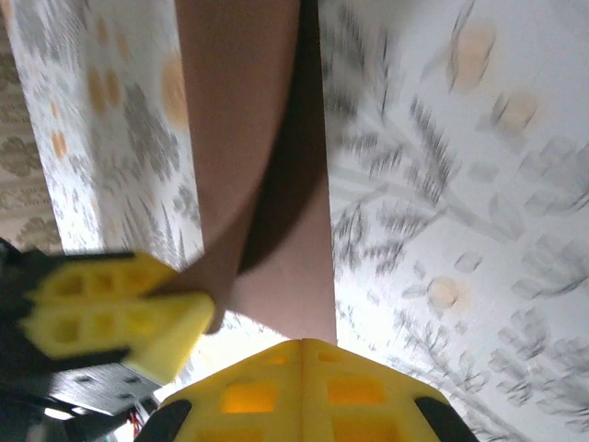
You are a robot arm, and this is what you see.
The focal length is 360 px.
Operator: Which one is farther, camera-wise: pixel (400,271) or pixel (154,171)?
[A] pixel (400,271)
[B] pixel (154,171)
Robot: [B] pixel (154,171)
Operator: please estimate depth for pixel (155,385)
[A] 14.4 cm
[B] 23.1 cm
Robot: [A] 14.4 cm
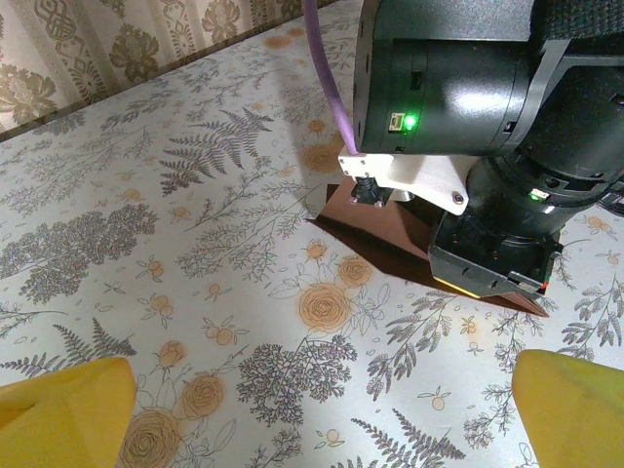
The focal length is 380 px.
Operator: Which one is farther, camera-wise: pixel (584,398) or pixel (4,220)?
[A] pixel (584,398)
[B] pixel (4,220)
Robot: [B] pixel (4,220)
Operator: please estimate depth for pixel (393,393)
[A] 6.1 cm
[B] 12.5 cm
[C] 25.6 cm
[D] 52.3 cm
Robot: [C] 25.6 cm
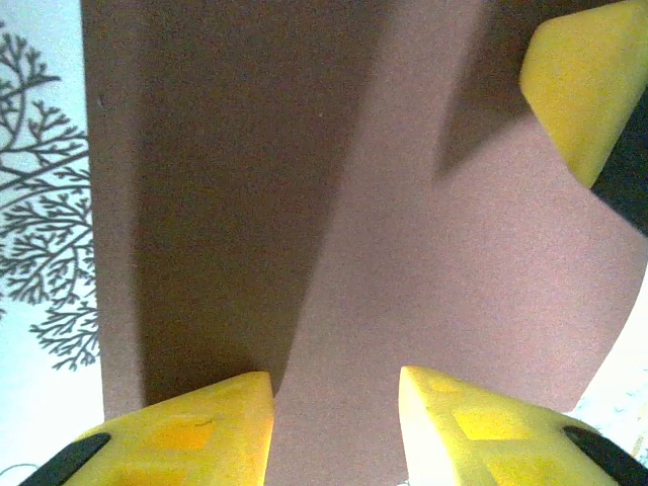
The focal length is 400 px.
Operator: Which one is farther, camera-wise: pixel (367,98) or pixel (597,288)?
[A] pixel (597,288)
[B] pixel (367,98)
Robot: [A] pixel (597,288)
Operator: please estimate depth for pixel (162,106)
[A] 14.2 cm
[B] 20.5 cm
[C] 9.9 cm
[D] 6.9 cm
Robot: [D] 6.9 cm
